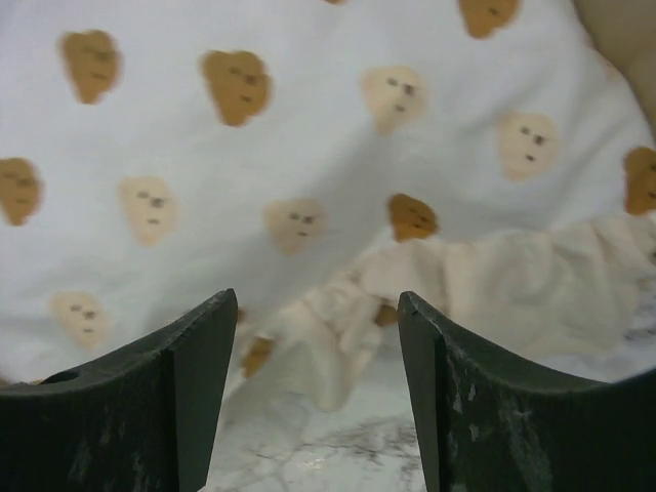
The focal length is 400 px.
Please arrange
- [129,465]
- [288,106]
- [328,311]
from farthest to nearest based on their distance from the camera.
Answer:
[328,311]
[288,106]
[129,465]

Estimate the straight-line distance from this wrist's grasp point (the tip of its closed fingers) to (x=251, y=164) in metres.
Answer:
0.095

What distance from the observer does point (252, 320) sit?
0.240 metres

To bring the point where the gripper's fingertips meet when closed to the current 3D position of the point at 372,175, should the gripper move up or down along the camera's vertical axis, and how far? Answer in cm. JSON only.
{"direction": "up", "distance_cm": 5.9}

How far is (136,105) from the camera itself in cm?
21.0

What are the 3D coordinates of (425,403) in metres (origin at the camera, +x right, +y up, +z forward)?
(0.026, -0.042, 0.109)

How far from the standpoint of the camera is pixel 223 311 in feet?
0.445

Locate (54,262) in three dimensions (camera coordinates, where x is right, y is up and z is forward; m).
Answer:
(-0.157, -0.008, 0.226)

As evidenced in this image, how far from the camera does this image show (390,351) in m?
0.377

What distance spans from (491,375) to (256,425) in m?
0.359

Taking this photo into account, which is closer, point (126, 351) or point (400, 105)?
point (126, 351)

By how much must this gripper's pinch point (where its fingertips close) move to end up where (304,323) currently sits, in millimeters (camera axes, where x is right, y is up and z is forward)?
(-11, -27, 101)

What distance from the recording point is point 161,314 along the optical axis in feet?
0.751

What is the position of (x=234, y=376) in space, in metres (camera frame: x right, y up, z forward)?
(-0.063, -0.083, 0.262)

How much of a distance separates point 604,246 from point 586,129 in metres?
0.069

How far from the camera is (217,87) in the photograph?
0.207 metres

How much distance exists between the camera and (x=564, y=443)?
0.161 ft

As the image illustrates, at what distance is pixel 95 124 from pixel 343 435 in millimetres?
319

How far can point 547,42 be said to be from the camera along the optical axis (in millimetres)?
220

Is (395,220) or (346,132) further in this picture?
(395,220)

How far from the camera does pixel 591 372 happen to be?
35.2 cm

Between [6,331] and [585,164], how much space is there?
0.361m

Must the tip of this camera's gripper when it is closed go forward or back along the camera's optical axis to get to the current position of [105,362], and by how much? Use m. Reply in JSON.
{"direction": "back", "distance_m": 0.064}

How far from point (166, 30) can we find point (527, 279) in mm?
244

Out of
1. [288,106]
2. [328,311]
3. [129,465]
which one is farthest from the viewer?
[328,311]

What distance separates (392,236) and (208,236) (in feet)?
0.371

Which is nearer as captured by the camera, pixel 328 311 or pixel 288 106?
pixel 288 106
